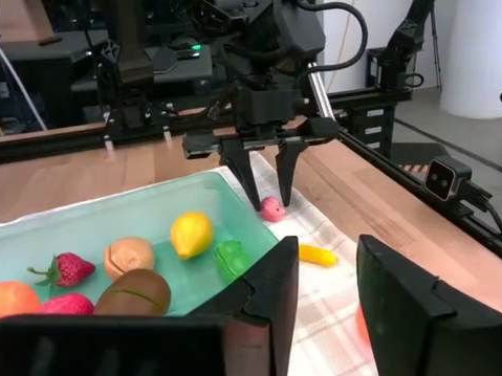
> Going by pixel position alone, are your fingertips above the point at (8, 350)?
Yes
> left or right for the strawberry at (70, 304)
Left
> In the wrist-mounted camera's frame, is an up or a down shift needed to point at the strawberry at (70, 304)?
Down
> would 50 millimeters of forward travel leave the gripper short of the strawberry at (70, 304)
Yes
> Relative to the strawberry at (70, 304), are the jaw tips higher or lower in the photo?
Higher
